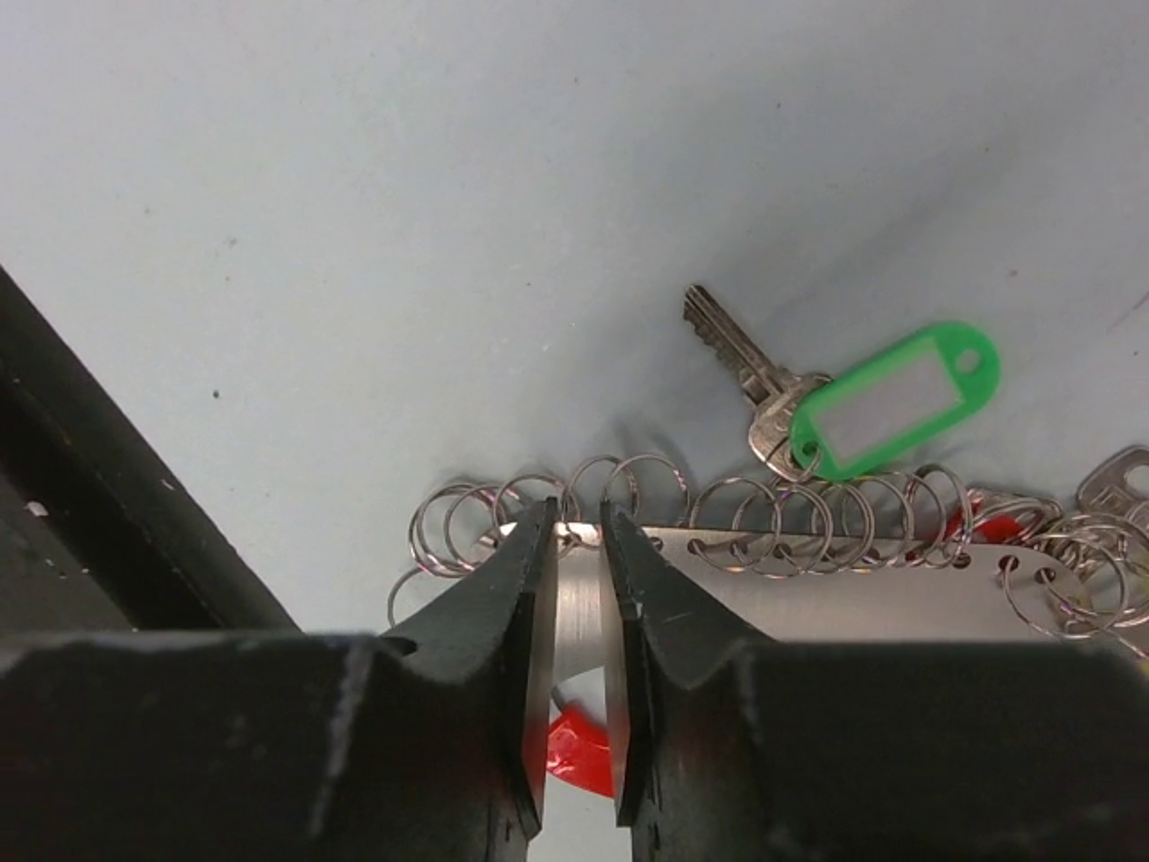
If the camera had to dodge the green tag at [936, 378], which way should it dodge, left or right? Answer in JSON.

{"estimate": "left"}

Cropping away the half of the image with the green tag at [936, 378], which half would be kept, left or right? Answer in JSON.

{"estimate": "left"}

